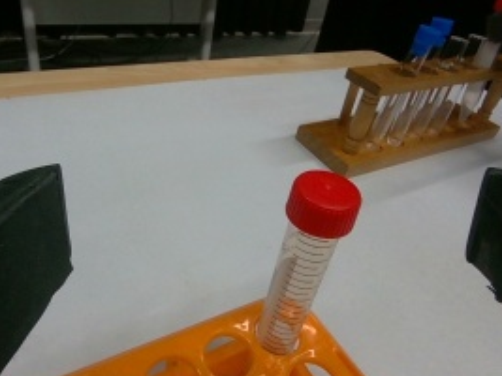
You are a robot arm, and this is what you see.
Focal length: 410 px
In terms of width, is the red cap near (324, 200) smaller than 0.035m? (Y/N)
Y
Along the horizontal axis of the image, is the red cap near (324, 200) left or right of the orange plastic rack near (211, 358)?
right
Compared with the wooden rack near (333, 138), is the orange plastic rack near (211, 358) on the right or the left in the picture?
left
Camera-relative depth: does the red cap near (324, 200) move closer or farther to get to the wooden rack near (333, 138)?
farther
The red cap near (324, 200) doesn't move. Which direction in the frame, up or down, does the orange plastic rack near (211, 358) have to travel to reach it?
up
